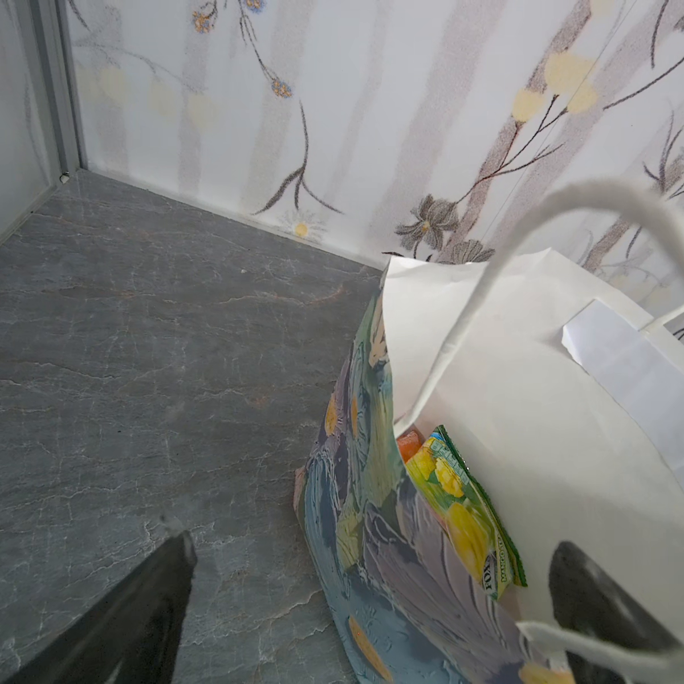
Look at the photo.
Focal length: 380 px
Point to the green-yellow snack.

(463,509)

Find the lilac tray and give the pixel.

I can't tell, because I don't see any lilac tray.

